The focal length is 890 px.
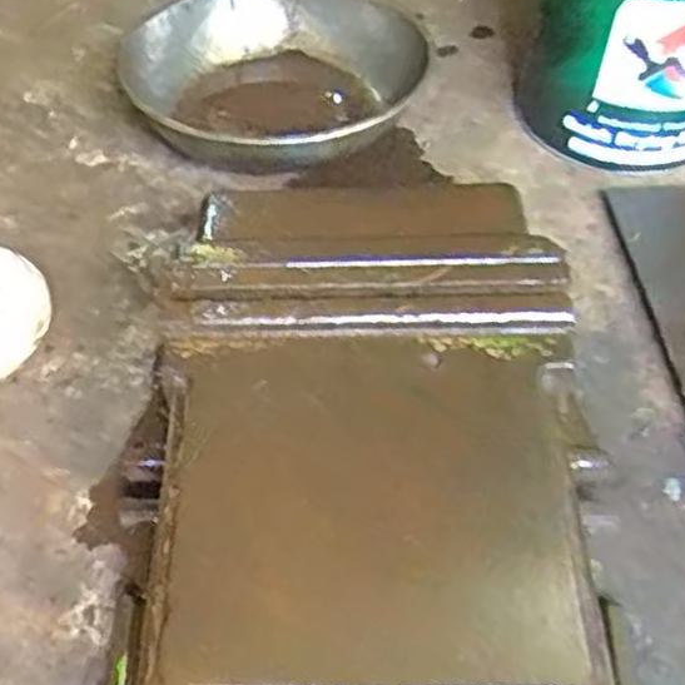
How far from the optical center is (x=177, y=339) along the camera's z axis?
430mm

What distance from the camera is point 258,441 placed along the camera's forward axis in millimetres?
403

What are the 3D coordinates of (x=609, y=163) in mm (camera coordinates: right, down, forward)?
(200, -136, 695)

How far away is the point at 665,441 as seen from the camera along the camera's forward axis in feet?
1.813

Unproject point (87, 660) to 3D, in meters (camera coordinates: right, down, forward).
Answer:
(-0.137, 0.170, 0.467)

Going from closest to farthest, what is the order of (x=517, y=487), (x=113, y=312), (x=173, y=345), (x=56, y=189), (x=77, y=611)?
(x=517, y=487)
(x=173, y=345)
(x=77, y=611)
(x=113, y=312)
(x=56, y=189)

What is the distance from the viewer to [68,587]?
0.492 meters

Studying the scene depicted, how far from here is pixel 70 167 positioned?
730mm

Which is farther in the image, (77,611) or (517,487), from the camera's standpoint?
(77,611)

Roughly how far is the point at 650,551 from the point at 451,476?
17.8 centimetres

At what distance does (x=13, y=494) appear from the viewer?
53.3 cm

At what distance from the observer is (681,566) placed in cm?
50.4

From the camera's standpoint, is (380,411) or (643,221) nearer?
(380,411)

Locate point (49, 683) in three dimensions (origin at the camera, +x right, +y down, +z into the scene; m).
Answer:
(-0.155, 0.180, 0.460)

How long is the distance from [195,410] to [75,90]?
0.501m

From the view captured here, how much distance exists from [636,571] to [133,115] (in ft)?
1.729

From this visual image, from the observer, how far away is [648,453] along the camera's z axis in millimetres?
549

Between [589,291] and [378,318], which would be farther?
[589,291]

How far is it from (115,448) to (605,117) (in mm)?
420

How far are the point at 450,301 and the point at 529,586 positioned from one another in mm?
144

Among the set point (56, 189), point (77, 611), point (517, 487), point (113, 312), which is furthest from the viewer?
point (56, 189)

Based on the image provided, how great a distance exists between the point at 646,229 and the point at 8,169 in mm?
507

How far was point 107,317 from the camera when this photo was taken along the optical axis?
24.31 inches
